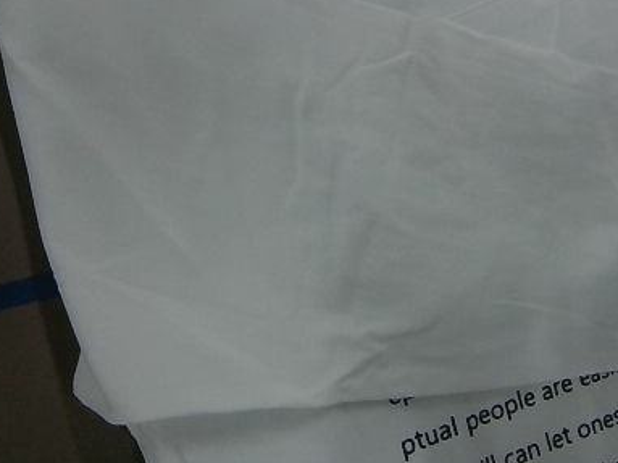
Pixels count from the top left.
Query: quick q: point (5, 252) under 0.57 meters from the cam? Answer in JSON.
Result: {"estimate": true}
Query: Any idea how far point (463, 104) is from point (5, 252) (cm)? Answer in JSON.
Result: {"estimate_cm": 21.9}
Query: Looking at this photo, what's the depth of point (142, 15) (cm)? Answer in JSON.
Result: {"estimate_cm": 32.8}
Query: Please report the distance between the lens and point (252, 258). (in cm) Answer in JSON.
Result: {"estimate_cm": 32.7}
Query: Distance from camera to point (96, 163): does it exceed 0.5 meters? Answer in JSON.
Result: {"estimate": false}
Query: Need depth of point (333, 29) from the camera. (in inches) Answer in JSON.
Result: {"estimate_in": 13.9}
